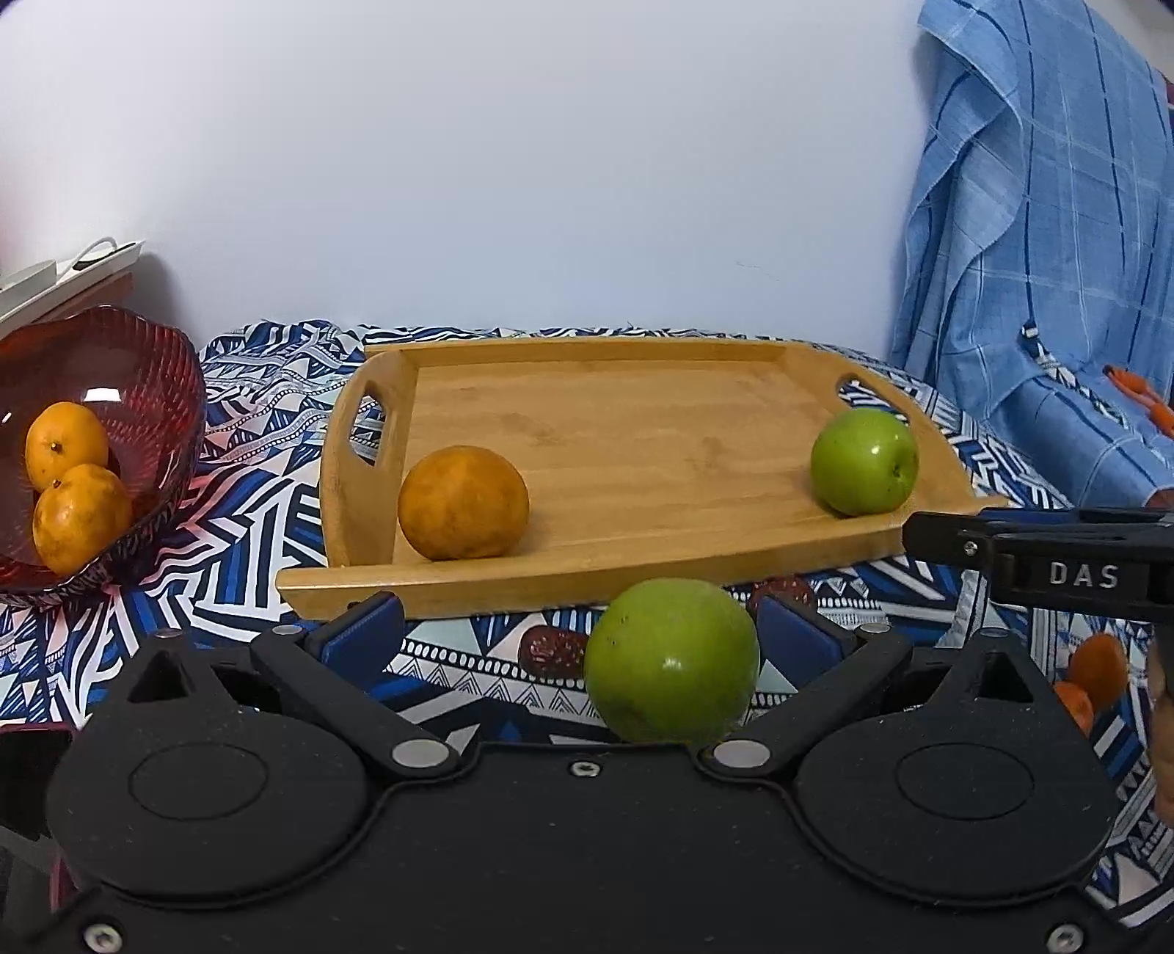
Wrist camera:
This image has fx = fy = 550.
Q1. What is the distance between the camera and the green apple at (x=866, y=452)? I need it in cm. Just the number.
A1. 23.5

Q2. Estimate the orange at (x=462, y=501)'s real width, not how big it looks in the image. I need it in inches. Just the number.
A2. 1.9

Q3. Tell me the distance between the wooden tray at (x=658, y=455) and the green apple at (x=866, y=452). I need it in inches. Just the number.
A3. 4.6

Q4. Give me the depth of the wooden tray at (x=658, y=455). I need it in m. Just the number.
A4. 0.306

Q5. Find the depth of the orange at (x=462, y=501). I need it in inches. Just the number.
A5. 7.5

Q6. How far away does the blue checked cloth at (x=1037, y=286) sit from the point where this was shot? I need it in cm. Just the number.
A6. 50.2

